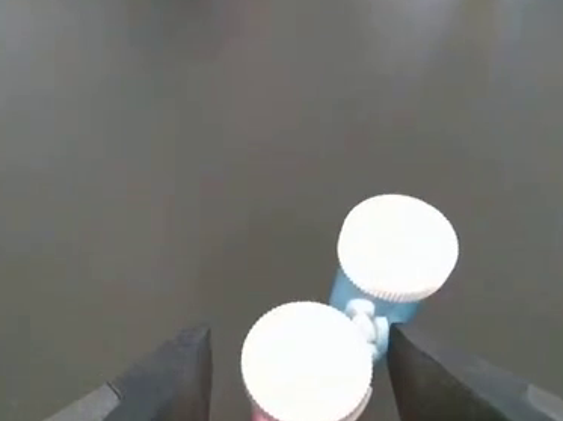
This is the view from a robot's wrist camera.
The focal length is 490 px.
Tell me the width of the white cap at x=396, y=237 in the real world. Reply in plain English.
The breadth of the white cap at x=396, y=237 is about 27 millimeters.

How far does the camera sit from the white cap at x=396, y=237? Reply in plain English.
The white cap at x=396, y=237 appears at a camera distance of 113 millimeters.

